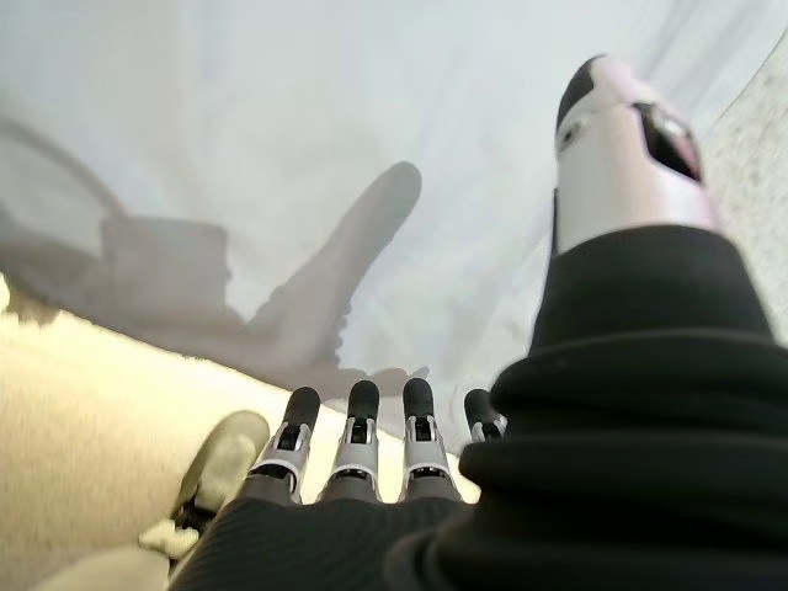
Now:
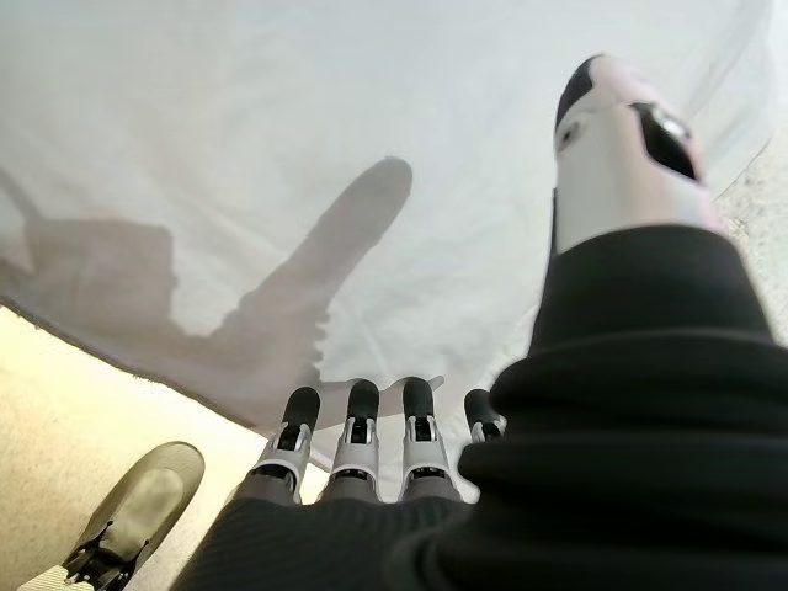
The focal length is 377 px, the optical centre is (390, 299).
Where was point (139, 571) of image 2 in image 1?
hidden
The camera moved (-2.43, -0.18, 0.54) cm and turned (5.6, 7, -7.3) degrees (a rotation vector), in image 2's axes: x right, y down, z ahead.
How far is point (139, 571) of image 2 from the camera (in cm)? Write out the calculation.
Same point in image 1: hidden, so can't triangulate
Depth by eye: about 34.1 cm
